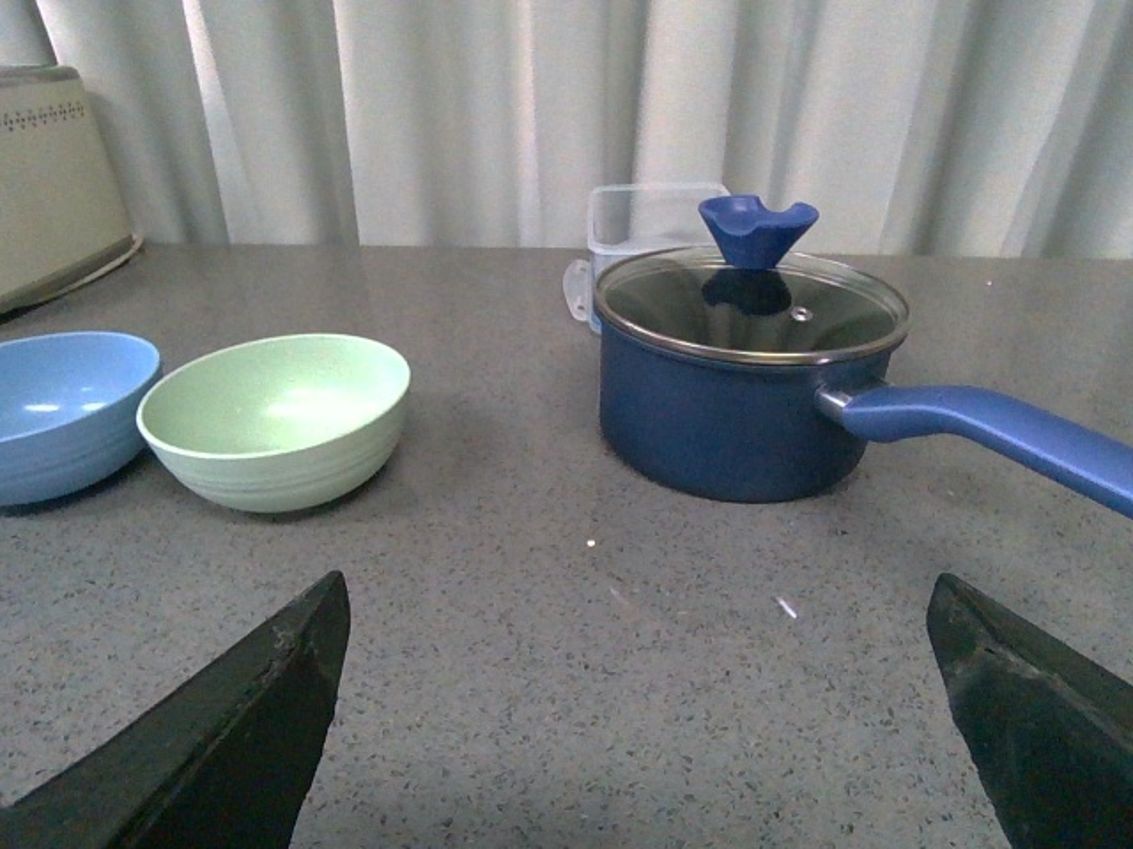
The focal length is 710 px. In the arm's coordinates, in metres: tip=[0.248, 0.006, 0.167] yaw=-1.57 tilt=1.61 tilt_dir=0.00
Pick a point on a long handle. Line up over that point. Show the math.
Long handle: at (1080, 458)
Going straight down, the gripper lands: below the picture
Error right in the picture ≈ 0.168 m
Error up in the picture ≈ 0.132 m
Picture right, in the arm's axes = (cos(yaw), sin(yaw)) = (cos(-1.57), sin(-1.57)) = (0.001, -1.000)
Picture up, in the arm's axes = (-sin(yaw), cos(yaw)) = (1.000, 0.001)
Move = error right · picture right + error up · picture up = 0.168 · (0.001, -1.000) + 0.132 · (1.000, 0.001) = (0.132, -0.168) m
New position = tip + move = (0.248, 0.006) + (0.132, -0.168) = (0.380, -0.162) m
Length of the move = √(0.132² + (-0.168)²) = 0.214 m
Lined up before moving (within 0.02 m)? 0.214 ≥ 0.02, so no
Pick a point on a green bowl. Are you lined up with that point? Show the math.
Green bowl: at (269, 425)
Going straight down, the gripper lands: below the picture
Error right in the picture ≈ -0.192 m
Error up in the picture ≈ 0.299 m
Picture right, in the arm's axes = (cos(yaw), sin(yaw)) = (cos(-1.57), sin(-1.57)) = (0.001, -1.000)
Picture up, in the arm's axes = (-sin(yaw), cos(yaw)) = (1.000, 0.001)
Move = error right · picture right + error up · picture up = -0.192 · (0.001, -1.000) + 0.299 · (1.000, 0.001) = (0.299, 0.192) m
New position = tip + move = (0.248, 0.006) + (0.299, 0.192) = (0.547, 0.198) m
Length of the move = √(0.299² + 0.192²) = 0.355 m
Lined up (within 0.02 m)? 0.355 ≥ 0.02, so no
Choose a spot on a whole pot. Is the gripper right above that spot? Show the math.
Whole pot: at (746, 390)
Going straight down, the gripper lands: below the picture
Error right in the picture ≈ 0.075 m
Error up in the picture ≈ 0.230 m
Picture right, in the arm's axes = (cos(yaw), sin(yaw)) = (cos(-1.57), sin(-1.57)) = (0.001, -1.000)
Picture up, in the arm's axes = (-sin(yaw), cos(yaw)) = (1.000, 0.001)
Move = error right · picture right + error up · picture up = 0.075 · (0.001, -1.000) + 0.230 · (1.000, 0.001) = (0.230, -0.075) m
New position = tip + move = (0.248, 0.006) + (0.230, -0.075) = (0.478, -0.069) m
Length of the move = √(0.230² + (-0.075)²) = 0.242 m
Lined up (within 0.02 m)? 0.242 ≥ 0.02, so no
